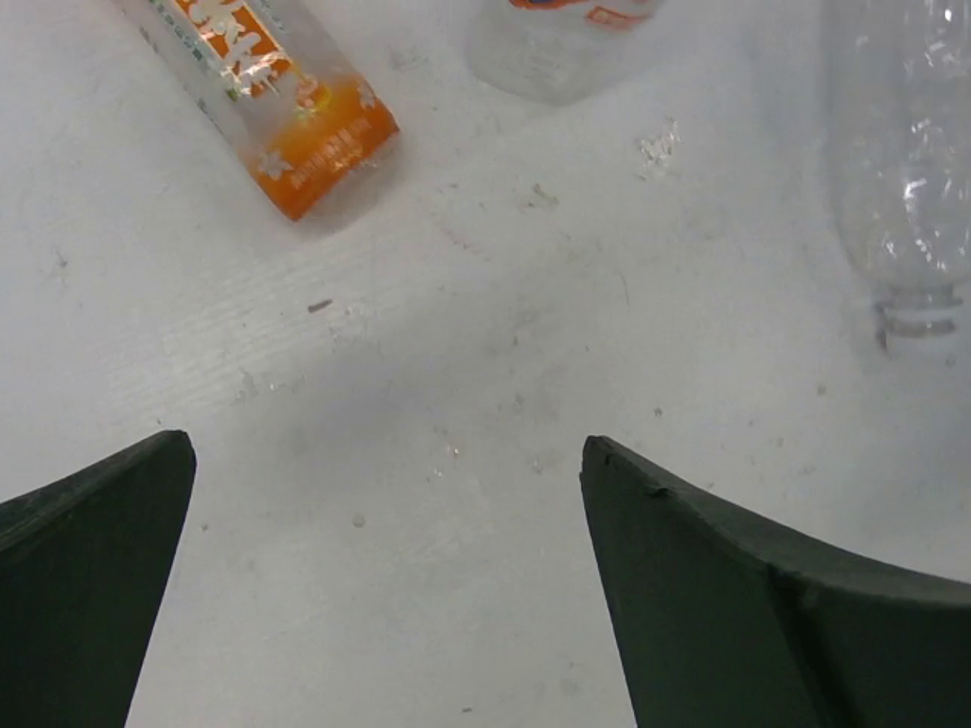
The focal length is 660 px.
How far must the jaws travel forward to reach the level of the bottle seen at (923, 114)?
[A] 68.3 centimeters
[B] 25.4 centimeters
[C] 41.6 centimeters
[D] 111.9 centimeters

[B]

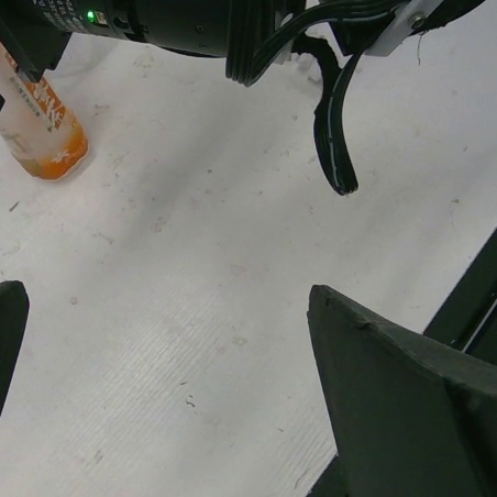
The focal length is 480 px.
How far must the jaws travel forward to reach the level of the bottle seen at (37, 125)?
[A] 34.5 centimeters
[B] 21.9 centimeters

[B]

